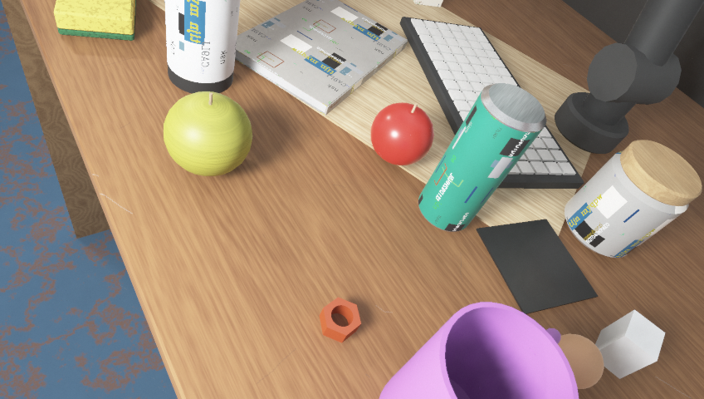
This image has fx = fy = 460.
400 millimetres — is the book located at (319, 51) closer than that to the camera? True or false? -> false
Now determine: pixel (58, 5) or the can located at (481, 155), which is farther from the camera? -> pixel (58, 5)
Camera-to-pixel (501, 349) range? In mm, please. -> 285
From this vantage point, how far off is the jar located at (632, 199)? In mm, please. -> 405
Range to pixel (259, 2)? In mm, please. -> 587
From the camera's viewpoint, is the block located at (629, 344) closer in than pixel (588, 231)? True or false? -> true
What is the distance between the can located at (481, 155) and the block located at (629, 344), measured point to point? In mm, please. -> 186
How far apart, point to point, are the book located at (319, 51) and pixel (435, 374)? In mm, please. -> 405
